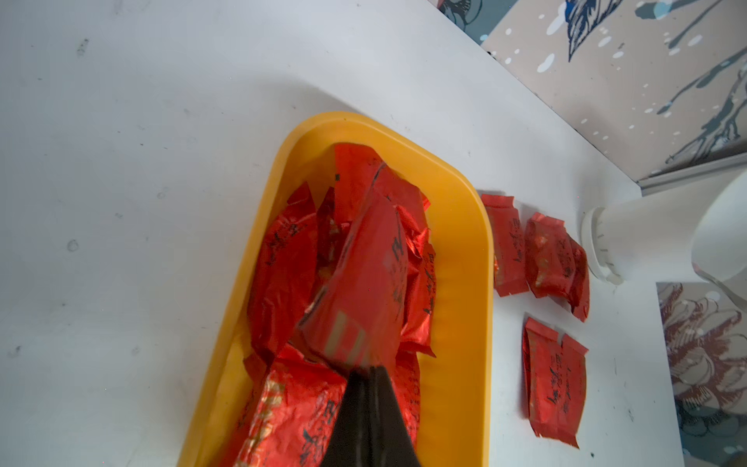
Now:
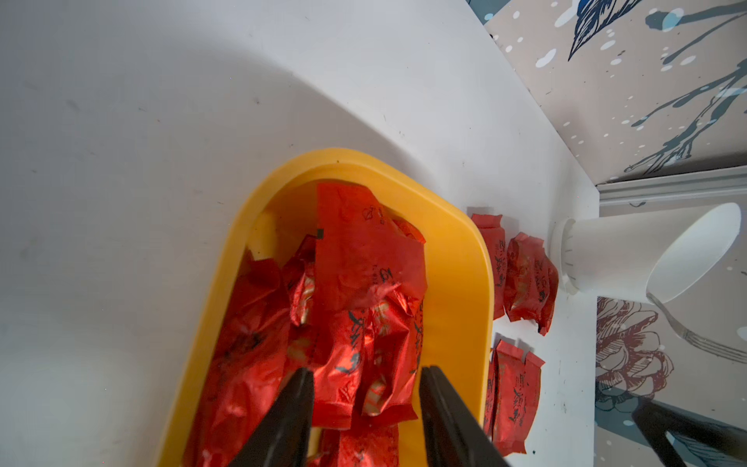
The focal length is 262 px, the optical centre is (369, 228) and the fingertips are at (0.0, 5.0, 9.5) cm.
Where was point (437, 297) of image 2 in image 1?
[446, 253]
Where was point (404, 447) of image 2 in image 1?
[425, 384]
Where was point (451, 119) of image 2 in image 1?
[453, 118]
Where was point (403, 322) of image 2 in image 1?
[413, 264]
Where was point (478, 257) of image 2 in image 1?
[474, 209]
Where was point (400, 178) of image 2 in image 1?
[393, 135]
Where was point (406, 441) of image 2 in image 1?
[427, 380]
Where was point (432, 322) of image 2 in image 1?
[444, 275]
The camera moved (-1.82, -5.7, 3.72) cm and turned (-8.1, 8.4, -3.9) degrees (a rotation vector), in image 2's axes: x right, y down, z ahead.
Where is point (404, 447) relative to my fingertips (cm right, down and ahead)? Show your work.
Match in image 1: (425, 384)
Lens distortion: small
With the camera's turn undone = (425, 384) rotated by (8.1, -8.4, 3.9) degrees = (375, 337)
Disparity in y = 337 - 447 = -110 px
Pixels from centre = 337 - 228 = 109 px
Depth = (focal length * move down - pixels from centre * move ahead) / disparity = (262 * (-5.7) - 109 * 3.72) / (-110) = (-1493.4 - 405.48) / (-110) = -1898.88 / (-110) = 17.3 cm
Right of the camera: about 2.3 cm
Down from the camera: about 13.6 cm
From the fingertips = (right, down, depth) - fingertips = (2.3, 13.6, 17.3) - (0.0, 5.0, 9.5) = (2.3, 8.6, 7.8) cm
Between the fingers? no
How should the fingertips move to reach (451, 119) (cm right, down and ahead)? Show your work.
Match in image 1: (453, 118)
Lens distortion: small
With the camera's turn undone = (453, 118) rotated by (8.1, -8.4, 3.9) degrees = (425, 82)
Disparity in y = 82 - 119 = -37 px
Pixels from centre = 82 - 228 = -146 px
Depth = (focal length * move down - pixels from centre * move ahead) / disparity = (262 * (-5.7) - (-146) * 3.72) / (-37) = (-1493.4 - (-543.12)) / (-37) = -950.28 / (-37) = 25.7 cm
Right of the camera: about 8.0 cm
Down from the camera: about -10.0 cm
From the fingertips = (right, down, depth) - fingertips = (8.0, -10.0, 25.7) - (0.0, 5.0, 9.5) = (8.0, -15.0, 16.2) cm
Between the fingers? no
